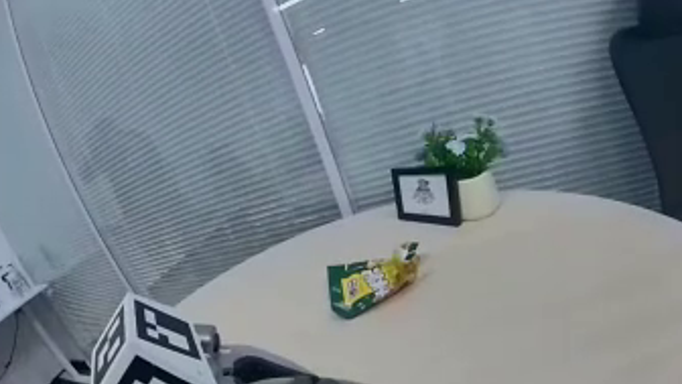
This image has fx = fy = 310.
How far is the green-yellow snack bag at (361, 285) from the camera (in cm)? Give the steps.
True size ≈ 14.0 cm
Opposite edges: (329, 295), (419, 269)
Apparent size = √((419 - 329)² + (295 - 269)²) = 94 px
Distance from the camera = focal length · true size / apparent size = 310 · 14.0 / 94 = 46.2 cm
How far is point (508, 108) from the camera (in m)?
0.64
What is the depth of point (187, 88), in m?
0.82
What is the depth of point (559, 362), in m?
0.23
